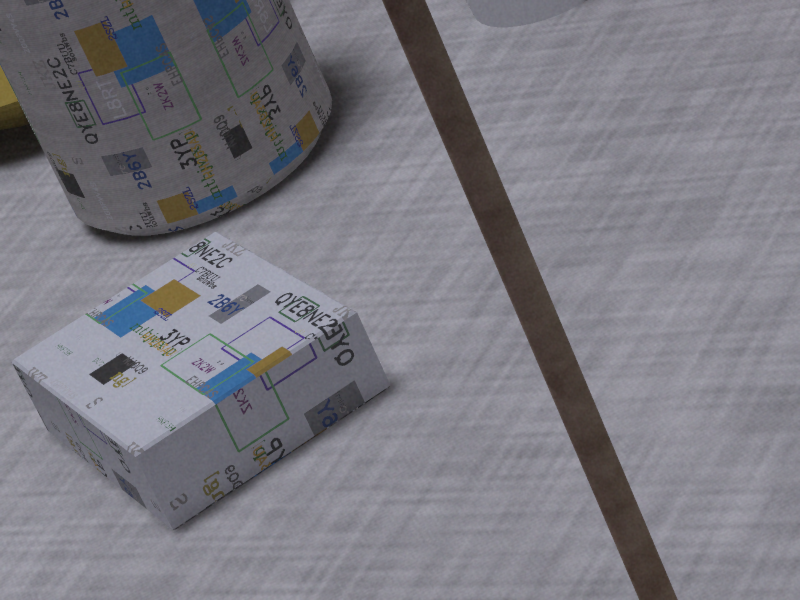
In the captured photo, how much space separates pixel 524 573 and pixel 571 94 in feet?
0.744

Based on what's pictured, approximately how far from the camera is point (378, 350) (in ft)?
2.543

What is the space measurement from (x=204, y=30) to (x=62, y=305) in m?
0.090

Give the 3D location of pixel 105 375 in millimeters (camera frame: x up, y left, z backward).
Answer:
(-19, 75, -766)

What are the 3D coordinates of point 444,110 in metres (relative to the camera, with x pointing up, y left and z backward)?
(0.031, -0.007, -0.496)

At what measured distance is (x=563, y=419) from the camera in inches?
20.78

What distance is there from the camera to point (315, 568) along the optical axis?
70.0cm

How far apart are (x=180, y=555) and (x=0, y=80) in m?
0.335

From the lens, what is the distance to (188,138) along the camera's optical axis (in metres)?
0.859

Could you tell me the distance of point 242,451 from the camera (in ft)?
2.430

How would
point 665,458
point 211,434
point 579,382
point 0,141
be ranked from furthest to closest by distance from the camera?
point 0,141
point 211,434
point 665,458
point 579,382

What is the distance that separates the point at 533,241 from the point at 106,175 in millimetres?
143

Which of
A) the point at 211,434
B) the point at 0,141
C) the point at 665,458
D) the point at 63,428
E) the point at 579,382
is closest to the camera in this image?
the point at 579,382

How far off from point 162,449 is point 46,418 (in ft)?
0.250

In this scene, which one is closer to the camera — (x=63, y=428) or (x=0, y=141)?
(x=63, y=428)

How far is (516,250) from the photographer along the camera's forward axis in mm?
510

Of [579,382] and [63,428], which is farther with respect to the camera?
[63,428]

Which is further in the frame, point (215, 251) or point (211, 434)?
point (215, 251)

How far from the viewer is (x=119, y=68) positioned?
0.847 m

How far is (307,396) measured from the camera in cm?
74.5

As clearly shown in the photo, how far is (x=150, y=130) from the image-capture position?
0.857m

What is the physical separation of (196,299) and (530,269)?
281mm

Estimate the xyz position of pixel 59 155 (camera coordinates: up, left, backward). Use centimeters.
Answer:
(4.2, 9.9, -87.7)
